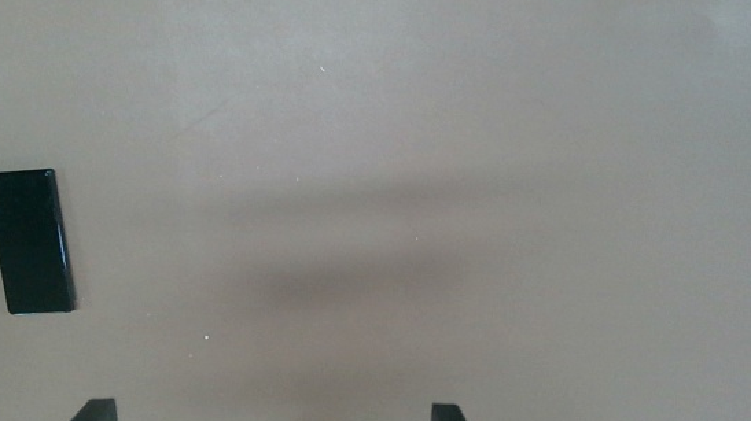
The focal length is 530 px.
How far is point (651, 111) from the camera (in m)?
0.54
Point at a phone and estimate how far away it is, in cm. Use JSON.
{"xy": [24, 198], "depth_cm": 55.5}
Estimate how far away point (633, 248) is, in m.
0.57
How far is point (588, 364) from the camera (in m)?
0.60
